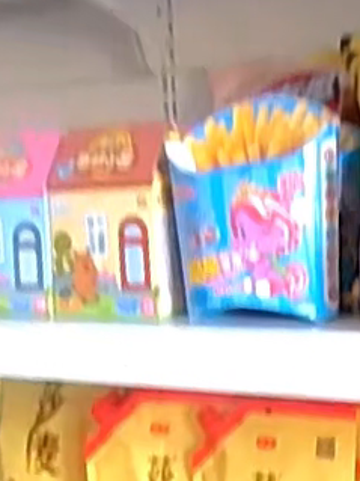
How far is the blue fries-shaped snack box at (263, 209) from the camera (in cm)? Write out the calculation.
Endpoints: (256, 97), (256, 314)
True size: about 13.6 cm
Size in the image = 314 - 97 = 217 px
Focal length: about 920 px
Distance = focal length * true size / size in the image = 920 * 13.6 / 217 = 57.7 cm
